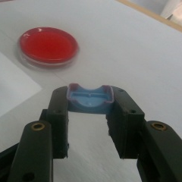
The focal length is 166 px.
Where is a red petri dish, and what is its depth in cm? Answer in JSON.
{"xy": [48, 46], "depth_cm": 21.2}
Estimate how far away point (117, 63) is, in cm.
23.5
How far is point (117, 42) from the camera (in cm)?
27.3
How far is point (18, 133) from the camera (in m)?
0.14
